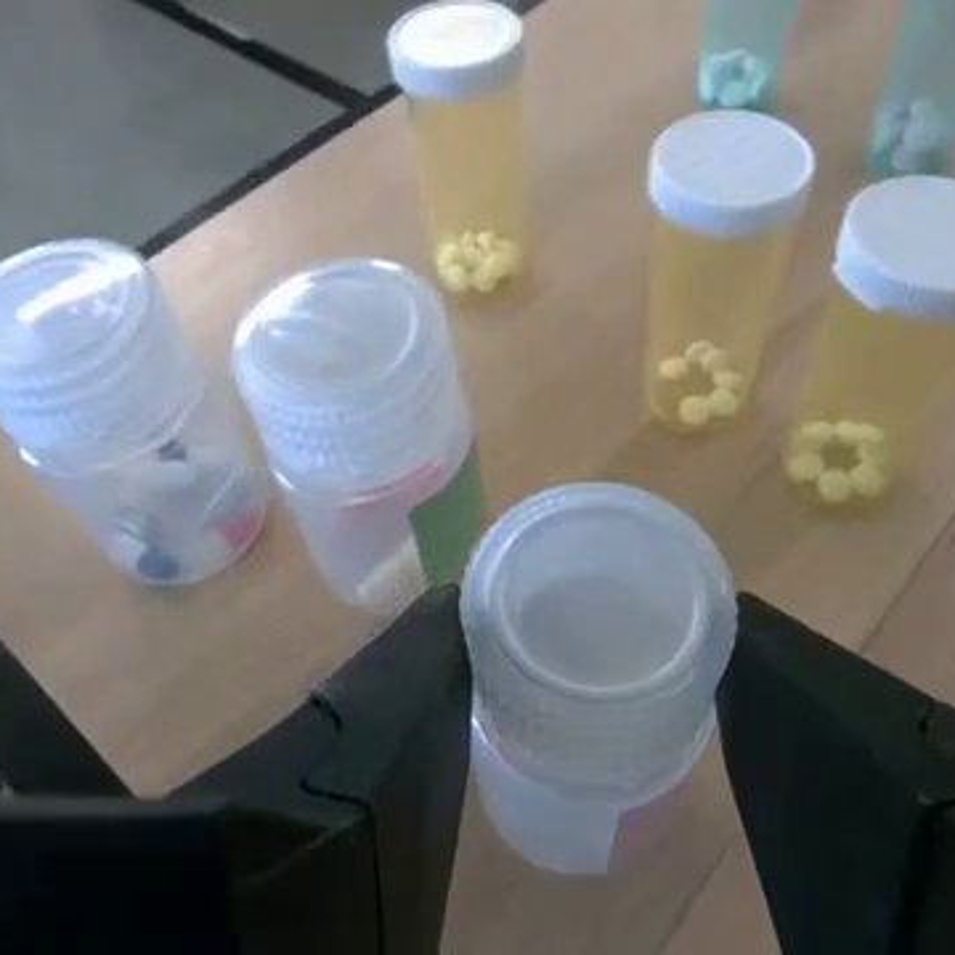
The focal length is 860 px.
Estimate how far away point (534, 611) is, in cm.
9.6
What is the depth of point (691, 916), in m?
0.133
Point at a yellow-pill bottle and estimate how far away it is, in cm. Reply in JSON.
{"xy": [730, 168], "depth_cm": 14.0}
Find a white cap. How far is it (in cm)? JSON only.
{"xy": [932, 248], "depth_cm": 12.7}
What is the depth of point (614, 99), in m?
0.256
